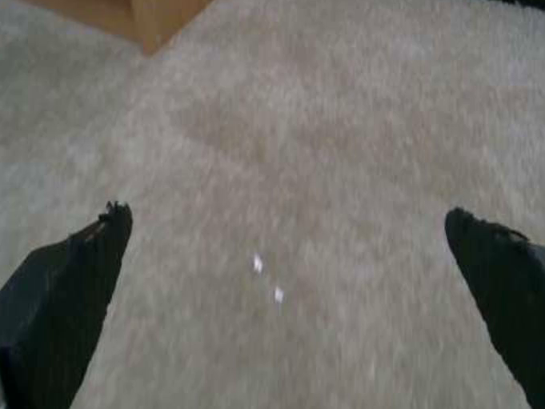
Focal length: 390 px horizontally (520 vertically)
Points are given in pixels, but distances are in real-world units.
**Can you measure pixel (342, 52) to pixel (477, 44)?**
6.9 inches

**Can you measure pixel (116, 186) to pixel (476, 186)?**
13.5 inches

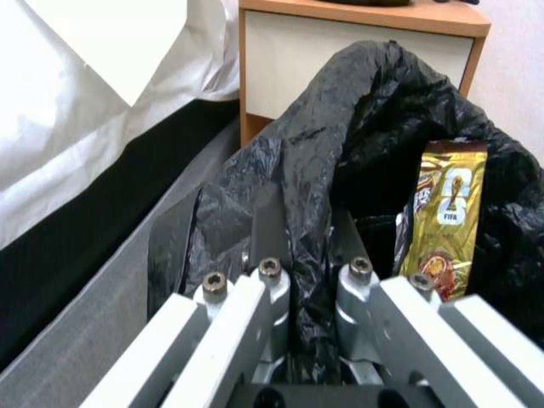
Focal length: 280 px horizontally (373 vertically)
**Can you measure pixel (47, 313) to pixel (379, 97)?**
16.5 inches

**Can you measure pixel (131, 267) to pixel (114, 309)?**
2.0 inches

